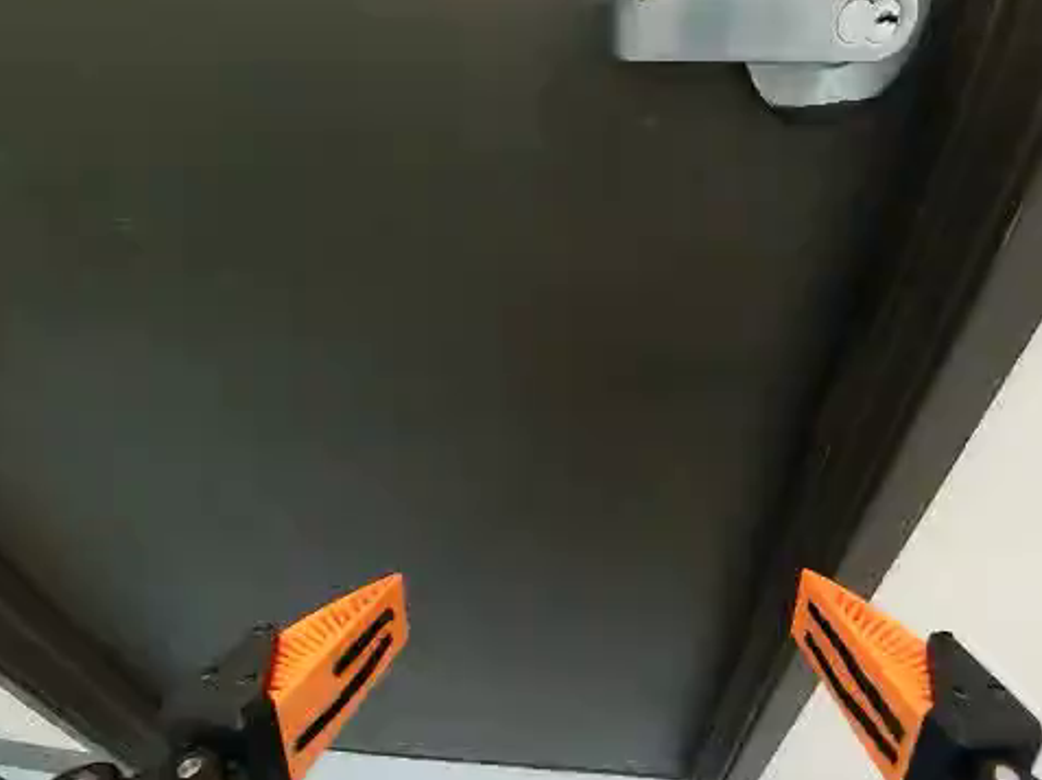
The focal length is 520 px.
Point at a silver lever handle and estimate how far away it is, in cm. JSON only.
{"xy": [846, 18], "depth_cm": 20.9}
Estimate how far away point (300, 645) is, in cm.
13.6
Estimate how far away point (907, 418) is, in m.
0.299
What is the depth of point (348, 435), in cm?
41.6
